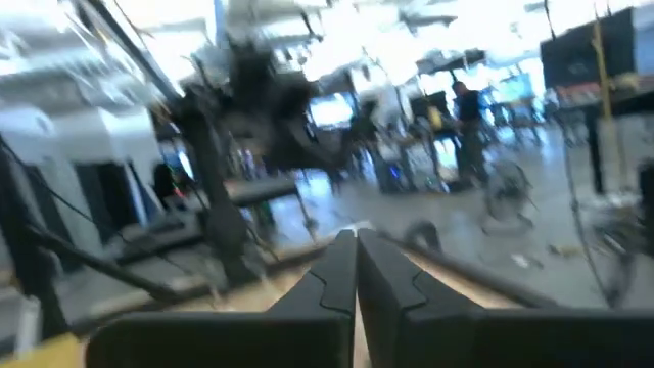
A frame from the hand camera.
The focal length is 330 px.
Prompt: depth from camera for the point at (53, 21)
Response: 389.1 cm

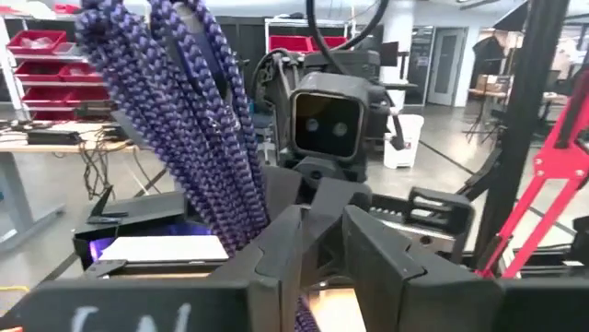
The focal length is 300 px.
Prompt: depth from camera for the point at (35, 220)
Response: 236.6 cm

